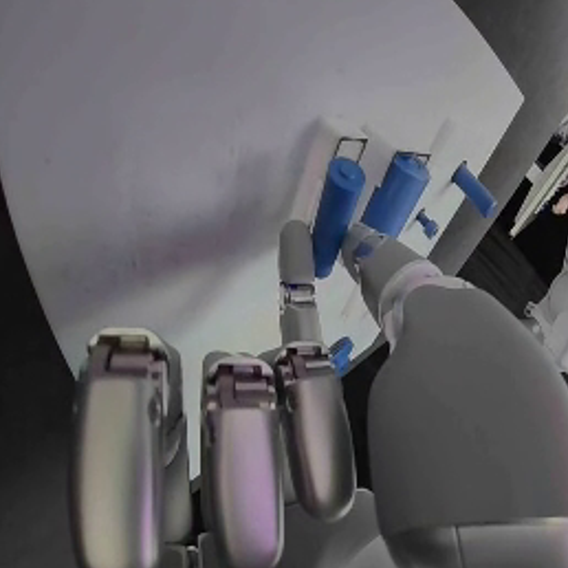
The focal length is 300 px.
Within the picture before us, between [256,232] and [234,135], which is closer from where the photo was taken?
[234,135]

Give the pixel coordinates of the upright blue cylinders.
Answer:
(344,201)

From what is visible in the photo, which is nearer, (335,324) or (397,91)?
(397,91)

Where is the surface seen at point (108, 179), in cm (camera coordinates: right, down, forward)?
(-5.4, -2.6, 8.2)

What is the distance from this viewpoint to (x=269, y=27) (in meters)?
0.083

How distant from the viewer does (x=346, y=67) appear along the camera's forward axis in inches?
4.27

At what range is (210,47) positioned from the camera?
7.7 cm

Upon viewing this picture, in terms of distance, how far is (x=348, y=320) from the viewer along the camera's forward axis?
0.323 meters

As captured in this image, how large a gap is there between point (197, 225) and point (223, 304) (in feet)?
0.168

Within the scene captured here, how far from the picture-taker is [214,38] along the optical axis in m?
0.076

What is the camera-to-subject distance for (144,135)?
8.2 cm

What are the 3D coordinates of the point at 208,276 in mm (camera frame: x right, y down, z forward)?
(-35, -3, 138)

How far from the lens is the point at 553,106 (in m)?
0.320

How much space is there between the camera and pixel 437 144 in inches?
7.27

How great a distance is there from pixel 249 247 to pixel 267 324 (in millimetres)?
69

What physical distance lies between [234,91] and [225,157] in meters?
0.020

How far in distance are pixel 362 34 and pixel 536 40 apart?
0.227 m

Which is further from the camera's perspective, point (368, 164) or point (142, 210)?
point (368, 164)
